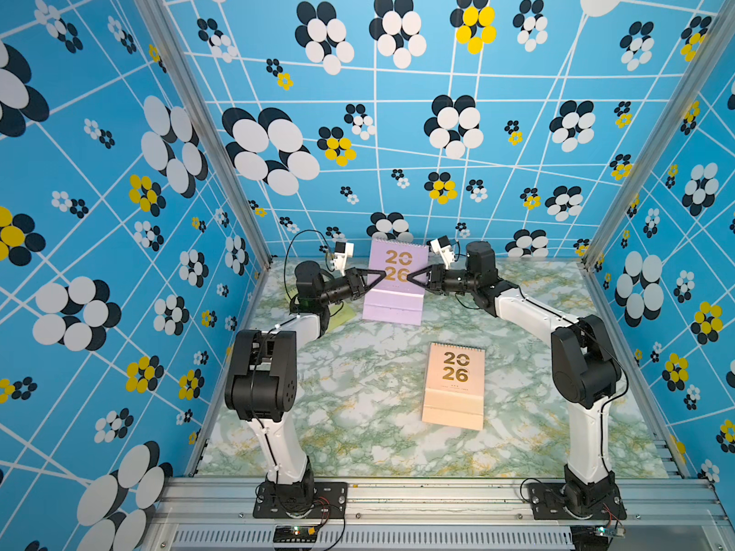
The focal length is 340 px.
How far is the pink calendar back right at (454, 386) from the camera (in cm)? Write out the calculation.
Opposite edges: (424, 386), (484, 387)
True size ~ 15.6 cm
Apparent size = sqrt((484 - 424)**2 + (387 - 386)**2) = 60 px
Depth = focal length * true size / apparent size = 340 * 15.6 / 60 = 88.4 cm
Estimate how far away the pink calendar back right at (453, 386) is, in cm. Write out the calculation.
Opposite edges: (452, 427), (454, 344)
True size ~ 21.3 cm
Apparent size = sqrt((454 - 452)**2 + (427 - 344)**2) = 83 px
Depth = focal length * true size / apparent size = 340 * 21.3 / 83 = 87.3 cm
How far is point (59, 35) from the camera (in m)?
0.53
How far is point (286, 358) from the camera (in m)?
0.53
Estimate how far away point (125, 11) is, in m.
0.65
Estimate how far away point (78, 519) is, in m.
0.57
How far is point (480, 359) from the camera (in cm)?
91.9
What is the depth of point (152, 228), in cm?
72.7
